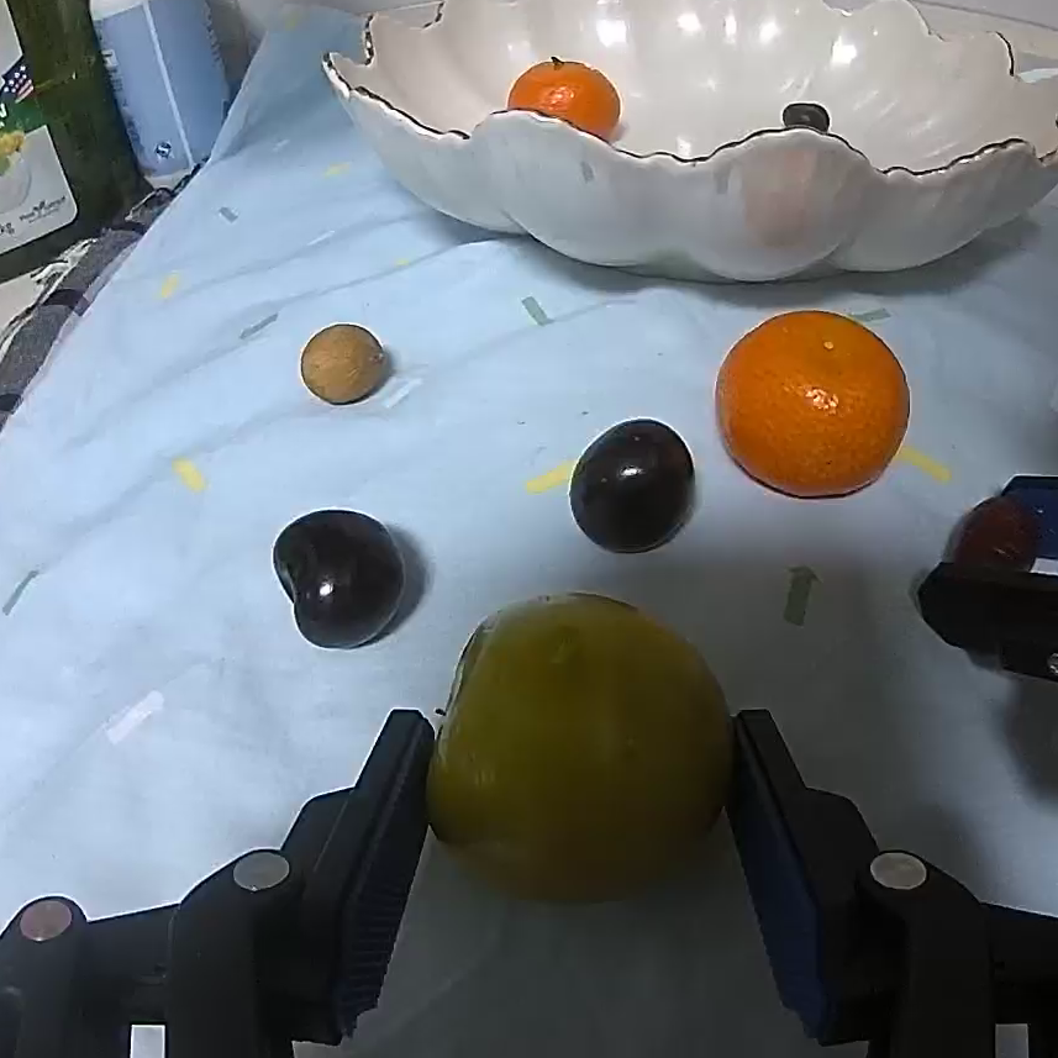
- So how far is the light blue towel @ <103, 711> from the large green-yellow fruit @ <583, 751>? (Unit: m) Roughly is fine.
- 0.11 metres
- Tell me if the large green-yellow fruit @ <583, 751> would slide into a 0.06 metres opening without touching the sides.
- Yes
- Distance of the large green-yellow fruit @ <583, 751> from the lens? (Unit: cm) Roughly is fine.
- 9 centimetres
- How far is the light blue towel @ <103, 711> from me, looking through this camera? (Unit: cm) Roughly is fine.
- 14 centimetres
